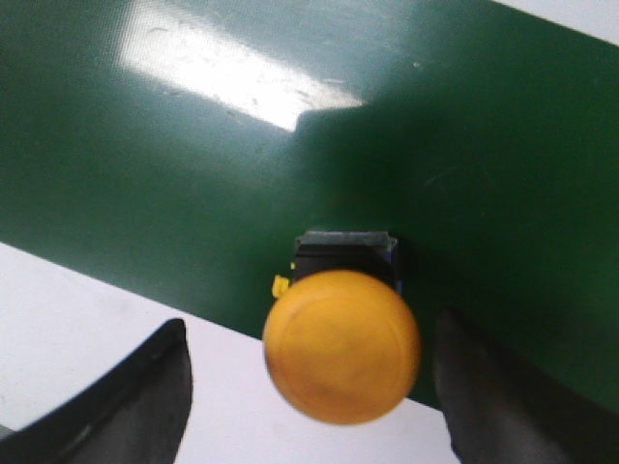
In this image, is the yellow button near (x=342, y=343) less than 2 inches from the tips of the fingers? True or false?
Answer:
True.
